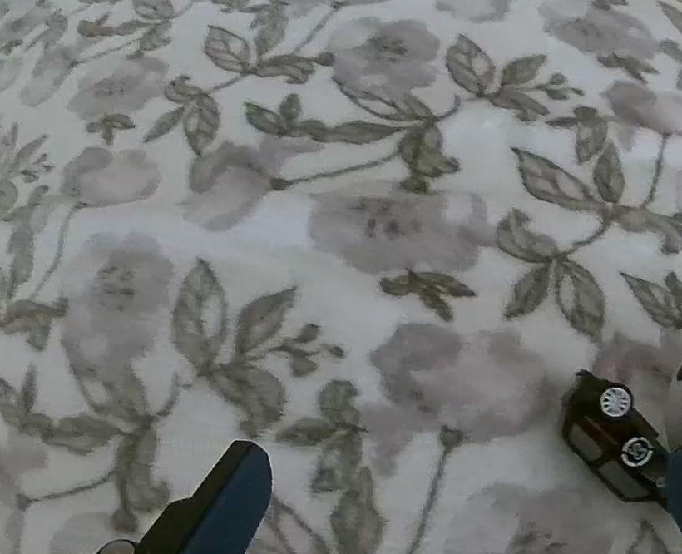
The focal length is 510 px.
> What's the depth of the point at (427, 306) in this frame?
0.198 m
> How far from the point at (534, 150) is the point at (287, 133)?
0.120 m
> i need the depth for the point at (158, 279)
0.219 m
